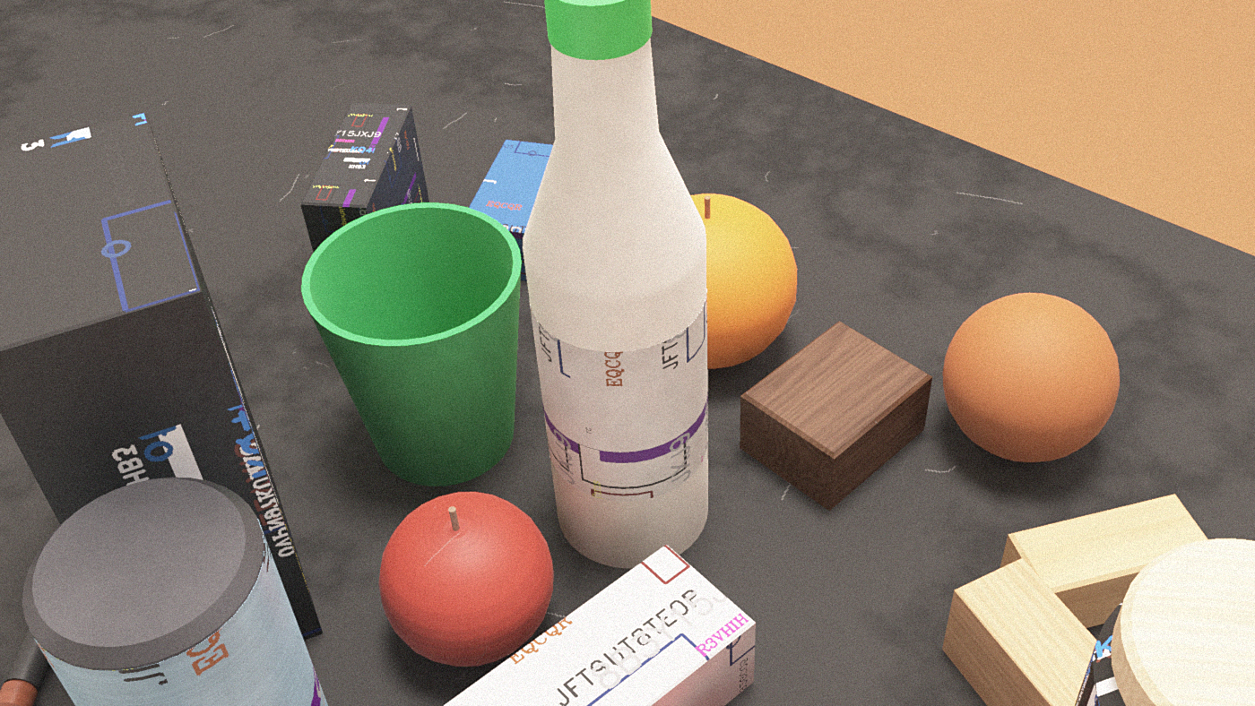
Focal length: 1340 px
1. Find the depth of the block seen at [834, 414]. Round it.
0.52 meters.
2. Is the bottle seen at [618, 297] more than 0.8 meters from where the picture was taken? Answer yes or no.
No.
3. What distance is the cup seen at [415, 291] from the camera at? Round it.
0.56 meters.
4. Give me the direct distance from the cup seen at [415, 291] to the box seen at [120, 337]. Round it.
0.19 meters.
